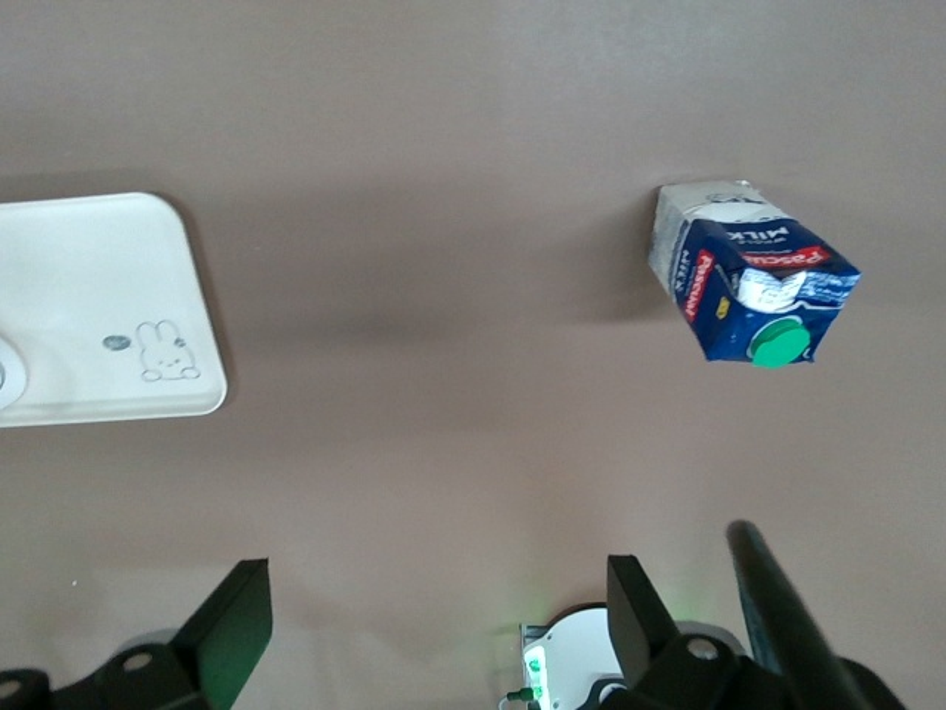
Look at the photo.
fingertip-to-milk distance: 0.24 meters
